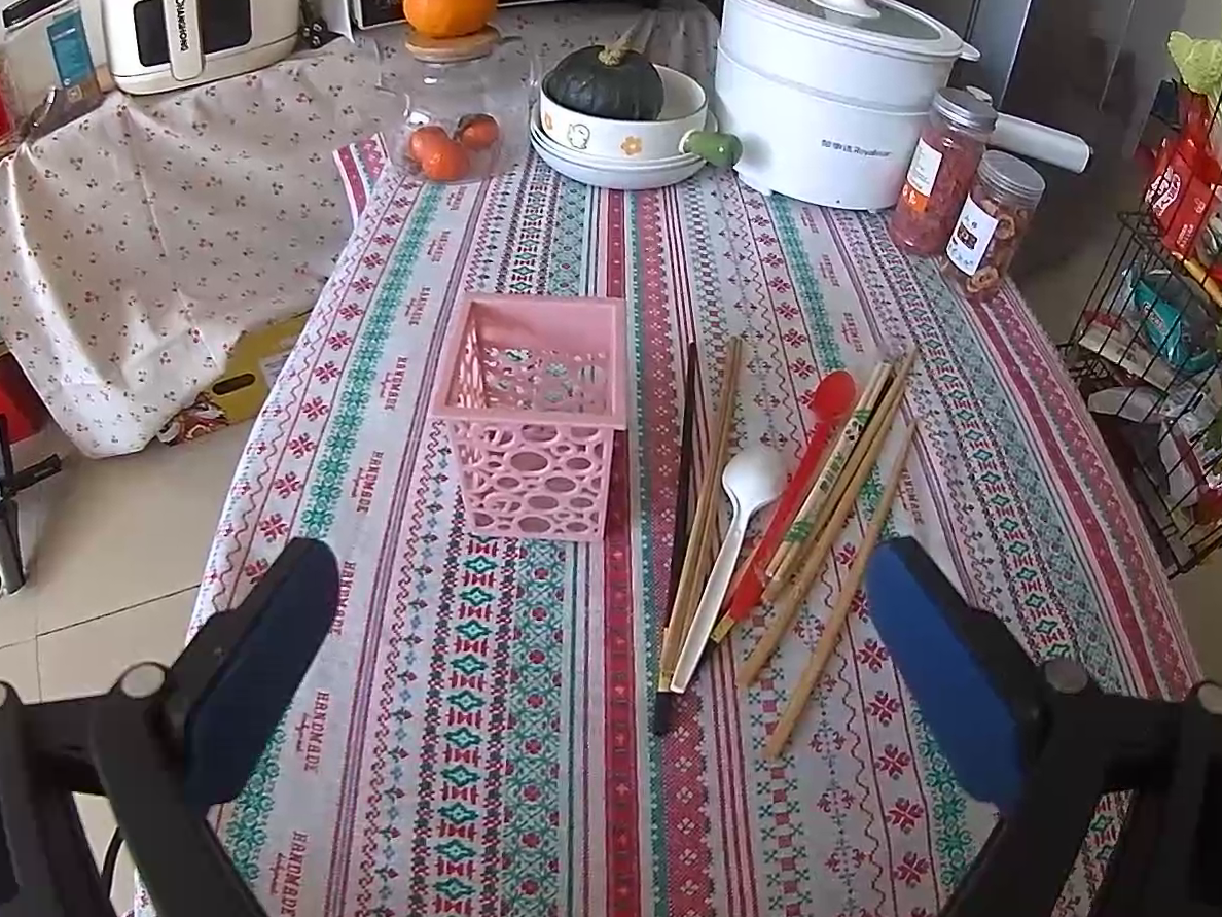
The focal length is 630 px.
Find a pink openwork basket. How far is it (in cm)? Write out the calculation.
Pixel: (534, 374)
Endpoints: (524, 536), (532, 296)
Size in pixels = sqrt((532 - 524)^2 + (536 - 296)^2) = 240 px
True size ≈ 11.6 cm
Depth = focal length * true size / size in pixels = 630 * 11.6 / 240 = 30.4 cm
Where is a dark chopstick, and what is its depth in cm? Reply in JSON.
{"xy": [688, 425], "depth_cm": 36.1}
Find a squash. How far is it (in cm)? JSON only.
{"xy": [614, 81], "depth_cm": 48.7}
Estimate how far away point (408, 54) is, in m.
0.482
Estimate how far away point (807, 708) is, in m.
0.246
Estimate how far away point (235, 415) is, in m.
0.702
